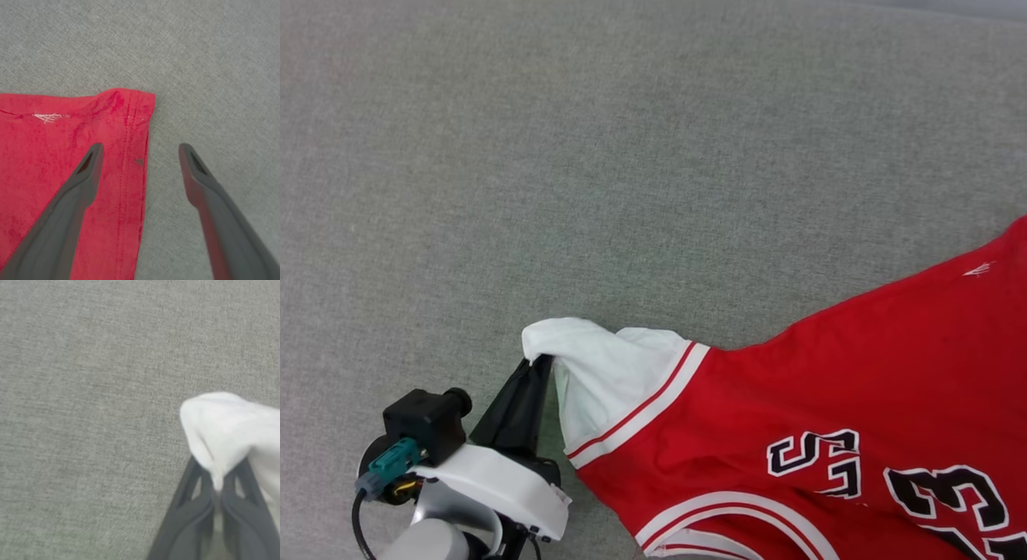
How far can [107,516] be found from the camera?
0.137m

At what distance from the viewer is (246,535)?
6.8 centimetres

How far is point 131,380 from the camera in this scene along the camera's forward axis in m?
0.177

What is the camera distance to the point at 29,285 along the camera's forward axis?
0.735 ft

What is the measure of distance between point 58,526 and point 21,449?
0.123 ft

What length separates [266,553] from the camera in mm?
63

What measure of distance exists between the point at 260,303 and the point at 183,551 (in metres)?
0.210

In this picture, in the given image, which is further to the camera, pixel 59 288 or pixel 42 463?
pixel 59 288

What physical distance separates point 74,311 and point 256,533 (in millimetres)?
176

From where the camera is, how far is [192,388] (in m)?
0.175

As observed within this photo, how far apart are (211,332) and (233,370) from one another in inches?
1.31

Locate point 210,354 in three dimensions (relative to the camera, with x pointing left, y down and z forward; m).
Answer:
(-0.040, -0.038, 0.192)

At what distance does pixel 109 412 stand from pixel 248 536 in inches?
4.22

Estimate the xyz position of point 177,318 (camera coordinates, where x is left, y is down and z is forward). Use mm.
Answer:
(-23, -63, 211)

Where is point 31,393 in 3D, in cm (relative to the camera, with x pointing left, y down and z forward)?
(4.8, -1.2, 17.1)

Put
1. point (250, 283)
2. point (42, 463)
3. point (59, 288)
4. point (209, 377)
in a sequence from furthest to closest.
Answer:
point (250, 283) > point (59, 288) > point (209, 377) > point (42, 463)

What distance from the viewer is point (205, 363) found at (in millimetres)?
186

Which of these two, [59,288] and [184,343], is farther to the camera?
[59,288]

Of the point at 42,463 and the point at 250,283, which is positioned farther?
the point at 250,283

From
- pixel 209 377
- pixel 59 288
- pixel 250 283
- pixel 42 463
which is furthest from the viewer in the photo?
pixel 250 283

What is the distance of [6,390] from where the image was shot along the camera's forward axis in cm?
17.2

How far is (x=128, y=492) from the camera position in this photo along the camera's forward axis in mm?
142

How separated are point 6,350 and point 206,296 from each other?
0.127 m
